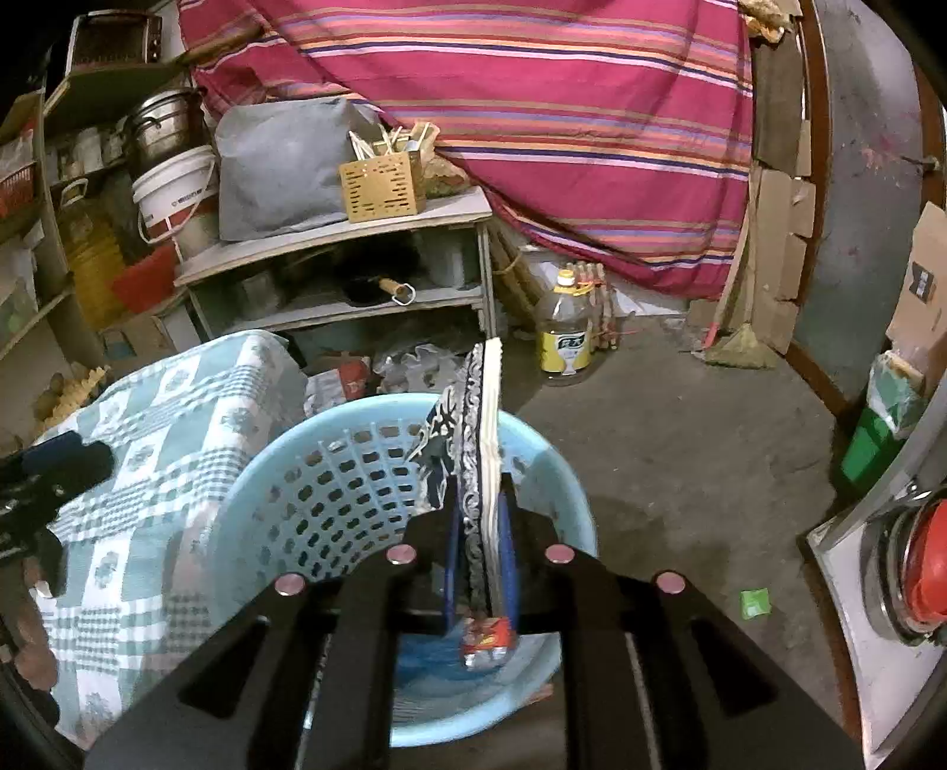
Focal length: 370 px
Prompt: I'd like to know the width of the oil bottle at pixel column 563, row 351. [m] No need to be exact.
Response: 0.15 metres, roughly.

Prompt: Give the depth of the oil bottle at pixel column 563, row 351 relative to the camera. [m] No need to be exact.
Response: Close to 1.00 metres.

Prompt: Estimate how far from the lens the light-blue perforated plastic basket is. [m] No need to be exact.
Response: Maybe 0.30 metres.

